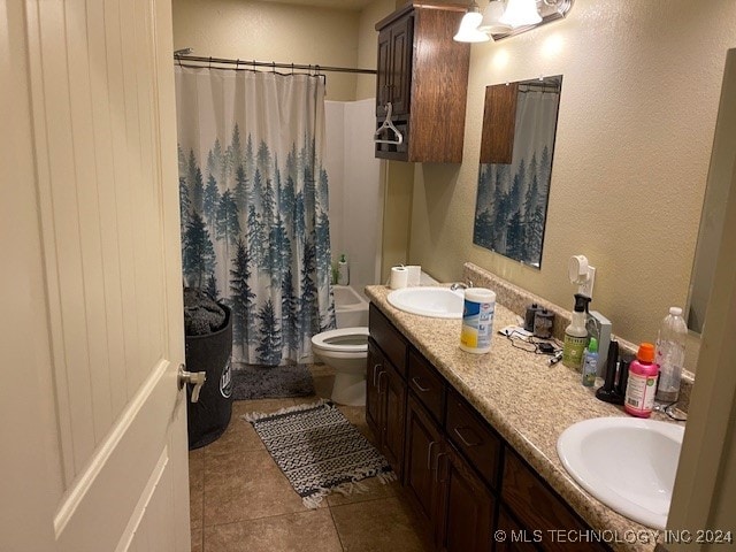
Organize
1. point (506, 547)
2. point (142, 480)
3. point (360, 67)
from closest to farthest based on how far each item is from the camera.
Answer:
point (142, 480) → point (506, 547) → point (360, 67)

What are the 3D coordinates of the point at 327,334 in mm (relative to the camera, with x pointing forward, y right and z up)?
(3350, -246, -350)

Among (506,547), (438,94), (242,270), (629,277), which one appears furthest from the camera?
(242,270)

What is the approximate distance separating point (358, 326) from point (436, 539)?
2.16 meters

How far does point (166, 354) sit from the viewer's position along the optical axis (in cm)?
122

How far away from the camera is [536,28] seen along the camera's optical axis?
7.06 feet

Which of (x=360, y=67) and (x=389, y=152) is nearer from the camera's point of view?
(x=389, y=152)

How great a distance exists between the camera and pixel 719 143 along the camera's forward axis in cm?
140

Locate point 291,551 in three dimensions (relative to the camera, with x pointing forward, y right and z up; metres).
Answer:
(2.13, -0.29, -1.06)

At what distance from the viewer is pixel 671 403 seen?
150 centimetres

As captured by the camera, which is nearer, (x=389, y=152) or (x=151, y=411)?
(x=151, y=411)

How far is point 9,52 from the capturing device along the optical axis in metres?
0.55

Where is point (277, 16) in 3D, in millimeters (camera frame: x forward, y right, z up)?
(4098, -666, 1912)

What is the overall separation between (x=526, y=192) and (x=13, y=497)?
205cm

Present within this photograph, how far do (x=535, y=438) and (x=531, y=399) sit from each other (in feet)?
0.72

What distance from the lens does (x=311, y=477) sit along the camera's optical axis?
2.57 m

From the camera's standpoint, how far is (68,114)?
70 cm

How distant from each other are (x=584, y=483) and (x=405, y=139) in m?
1.97

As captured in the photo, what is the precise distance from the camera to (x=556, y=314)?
204 centimetres

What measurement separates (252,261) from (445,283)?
1267mm

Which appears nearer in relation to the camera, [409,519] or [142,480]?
[142,480]

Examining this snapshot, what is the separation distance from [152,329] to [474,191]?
6.29 ft

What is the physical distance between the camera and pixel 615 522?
1041mm
